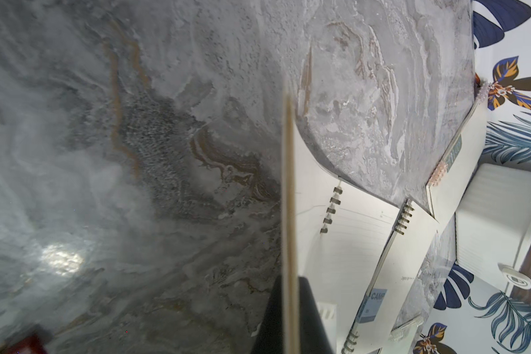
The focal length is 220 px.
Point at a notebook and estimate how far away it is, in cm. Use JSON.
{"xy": [450, 177], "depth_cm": 44.5}
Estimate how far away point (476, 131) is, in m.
0.489
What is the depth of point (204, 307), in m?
0.171
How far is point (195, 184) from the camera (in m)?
0.142
